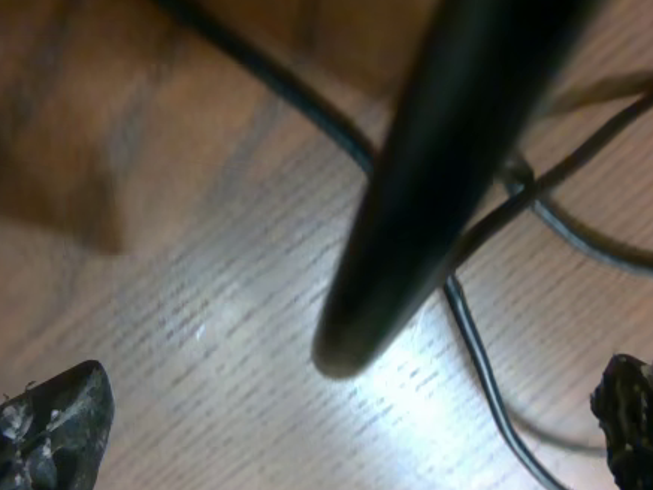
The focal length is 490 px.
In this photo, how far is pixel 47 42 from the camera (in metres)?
0.101

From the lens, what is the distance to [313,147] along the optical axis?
0.119 meters

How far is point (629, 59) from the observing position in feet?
0.408

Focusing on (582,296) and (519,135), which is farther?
(582,296)

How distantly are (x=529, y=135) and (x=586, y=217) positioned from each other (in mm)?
35

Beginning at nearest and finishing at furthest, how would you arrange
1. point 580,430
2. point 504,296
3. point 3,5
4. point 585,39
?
1. point 3,5
2. point 585,39
3. point 504,296
4. point 580,430

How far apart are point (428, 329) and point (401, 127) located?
0.064 m

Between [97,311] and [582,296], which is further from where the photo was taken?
[582,296]

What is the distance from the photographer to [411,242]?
0.136 meters

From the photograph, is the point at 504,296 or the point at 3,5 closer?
the point at 3,5

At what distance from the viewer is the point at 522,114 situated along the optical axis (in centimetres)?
12.5

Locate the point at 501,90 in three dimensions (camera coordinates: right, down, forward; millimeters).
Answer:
(45, -40, 122)

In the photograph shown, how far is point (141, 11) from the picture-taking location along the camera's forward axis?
0.101 metres

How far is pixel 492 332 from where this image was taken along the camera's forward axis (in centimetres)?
15.4

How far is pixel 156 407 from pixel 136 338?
2.4 cm

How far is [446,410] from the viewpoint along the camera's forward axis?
16.5cm

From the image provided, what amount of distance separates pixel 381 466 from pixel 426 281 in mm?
74

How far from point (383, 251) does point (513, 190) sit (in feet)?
0.133

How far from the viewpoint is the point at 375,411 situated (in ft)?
0.523

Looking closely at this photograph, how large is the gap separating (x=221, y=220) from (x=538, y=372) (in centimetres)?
12.0

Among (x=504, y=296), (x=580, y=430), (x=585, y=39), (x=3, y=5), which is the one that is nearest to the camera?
(x=3, y=5)

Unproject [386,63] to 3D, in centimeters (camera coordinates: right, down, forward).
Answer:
(1.4, -4.3, 11.4)

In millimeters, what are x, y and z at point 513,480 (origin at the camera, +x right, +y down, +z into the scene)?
(73, 92, 188)
